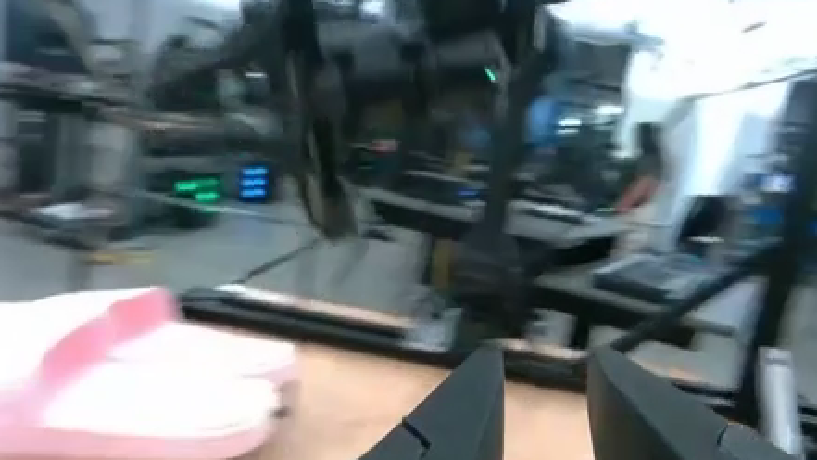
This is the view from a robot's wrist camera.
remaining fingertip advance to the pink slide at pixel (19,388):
20.3 cm
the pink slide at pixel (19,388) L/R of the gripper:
left
